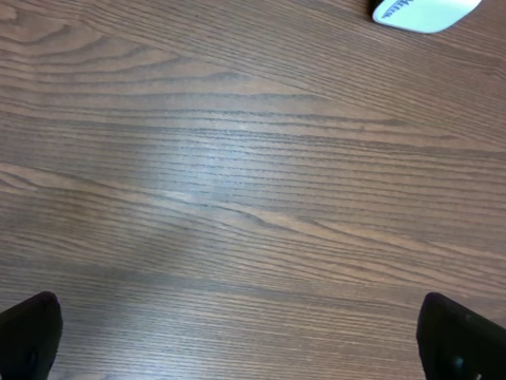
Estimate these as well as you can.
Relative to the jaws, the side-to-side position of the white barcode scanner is 18 cm to the right.
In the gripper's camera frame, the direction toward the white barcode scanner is up.
